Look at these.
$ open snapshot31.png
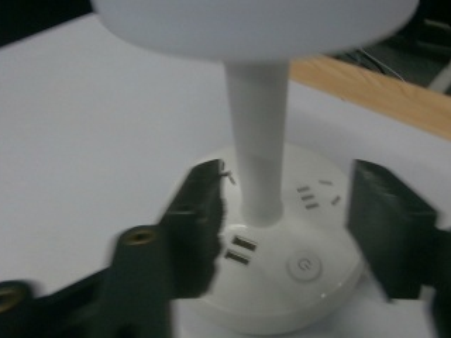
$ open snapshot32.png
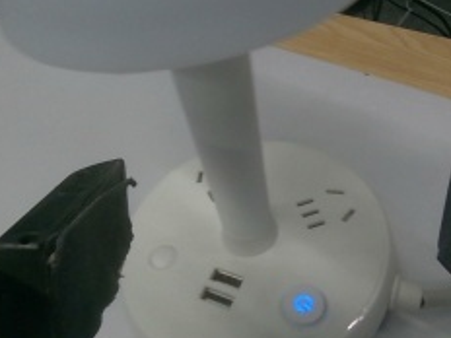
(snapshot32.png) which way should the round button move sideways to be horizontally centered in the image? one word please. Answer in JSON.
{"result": "left"}
